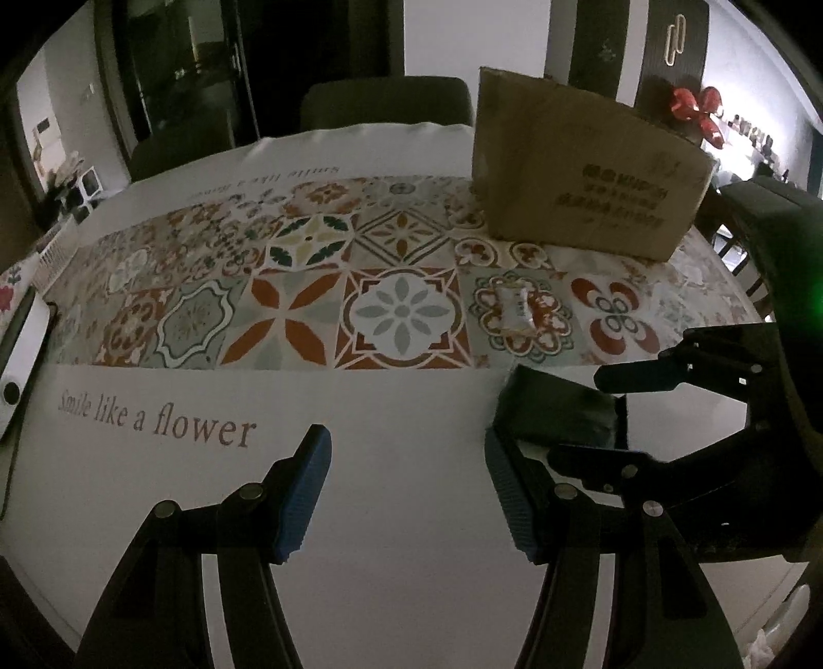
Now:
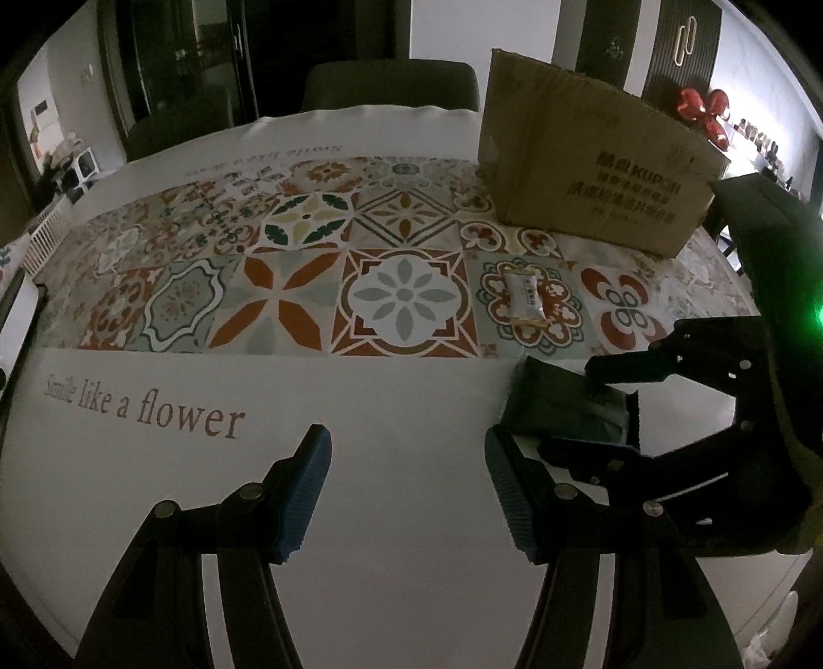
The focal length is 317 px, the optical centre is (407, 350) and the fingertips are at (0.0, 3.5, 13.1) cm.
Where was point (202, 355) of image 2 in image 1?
[214, 371]
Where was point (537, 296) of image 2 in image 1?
[527, 307]
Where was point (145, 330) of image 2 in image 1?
[159, 348]
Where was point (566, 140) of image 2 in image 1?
[552, 154]
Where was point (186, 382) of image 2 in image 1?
[200, 396]
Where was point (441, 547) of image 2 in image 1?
[438, 545]
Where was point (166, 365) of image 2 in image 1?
[180, 380]
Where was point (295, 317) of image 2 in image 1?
[301, 335]
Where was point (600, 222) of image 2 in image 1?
[590, 231]
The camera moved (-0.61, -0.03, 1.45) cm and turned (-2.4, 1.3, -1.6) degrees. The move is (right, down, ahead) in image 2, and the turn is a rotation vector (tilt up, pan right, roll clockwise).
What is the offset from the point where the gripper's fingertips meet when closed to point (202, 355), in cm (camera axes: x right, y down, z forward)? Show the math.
Match in image 1: (214, 371)
Lens distortion: too large to triangulate
Depth: about 17.9 cm
Right of the camera: about -13.7 cm
Down from the camera: about 0.3 cm
From the fingertips = (right, down, depth) - fingertips = (-13.7, 0.3, 17.9) - (0.0, 3.5, 13.1) = (-13.7, -3.2, 4.8) cm
Would the fingertips close on that exact spot? no
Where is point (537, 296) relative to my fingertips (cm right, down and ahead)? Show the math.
Match in image 1: (527, 307)
Lens distortion: too large to triangulate
Depth: about 20.0 cm
Right of the camera: about 8.8 cm
Down from the camera: about -3.7 cm
From the fingertips = (right, down, depth) - fingertips = (8.8, -3.7, 20.0) - (0.0, 3.5, 13.1) = (8.8, -7.2, 6.9) cm
Would the fingertips close on that exact spot? no
